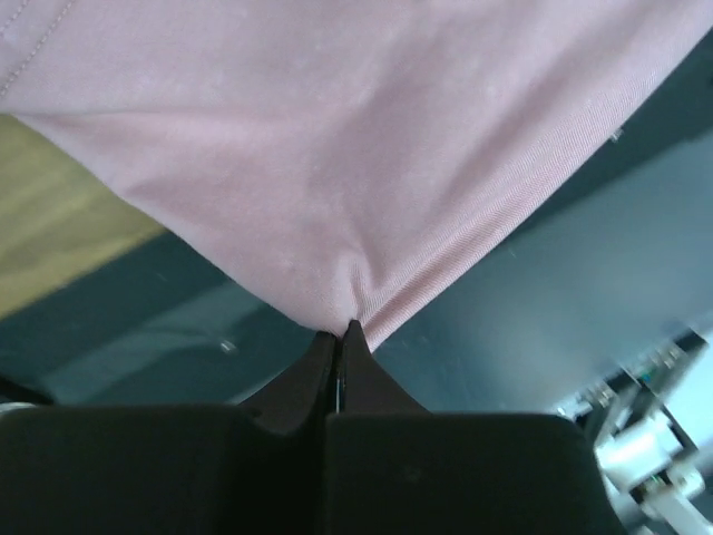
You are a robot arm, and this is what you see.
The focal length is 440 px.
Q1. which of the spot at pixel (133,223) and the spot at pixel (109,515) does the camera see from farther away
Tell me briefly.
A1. The spot at pixel (133,223) is deeper.

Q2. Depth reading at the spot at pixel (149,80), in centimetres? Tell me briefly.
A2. About 13.9 cm.

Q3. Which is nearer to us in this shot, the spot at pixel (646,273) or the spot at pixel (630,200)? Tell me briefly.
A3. the spot at pixel (630,200)

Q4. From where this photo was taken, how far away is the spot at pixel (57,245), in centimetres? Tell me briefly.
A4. Around 16.7 cm.

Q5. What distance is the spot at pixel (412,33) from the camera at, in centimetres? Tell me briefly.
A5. The spot at pixel (412,33) sits about 16.3 cm away.

